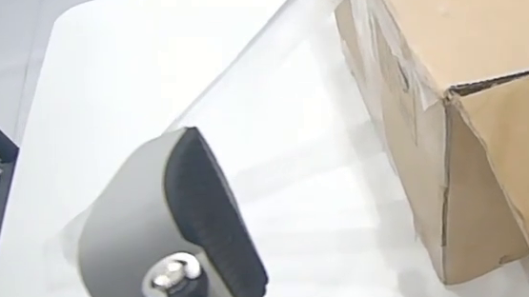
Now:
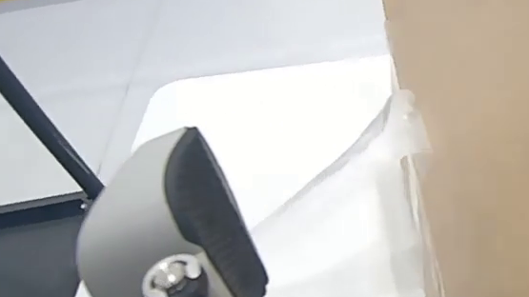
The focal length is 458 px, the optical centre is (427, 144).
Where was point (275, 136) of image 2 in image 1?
[200, 38]
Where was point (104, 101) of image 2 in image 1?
[5, 87]
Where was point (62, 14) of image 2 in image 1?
out of view
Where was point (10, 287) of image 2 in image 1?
out of view
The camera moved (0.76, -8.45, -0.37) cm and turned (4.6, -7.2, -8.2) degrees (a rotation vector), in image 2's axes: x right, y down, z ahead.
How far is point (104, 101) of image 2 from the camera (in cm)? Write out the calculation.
Match in image 1: (5, 87)
Lens distortion: too large to triangulate
Estimated depth ~ 146.1 cm
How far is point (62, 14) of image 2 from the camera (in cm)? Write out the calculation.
Match in image 1: out of view, so can't triangulate
Estimated depth ~ 184.0 cm
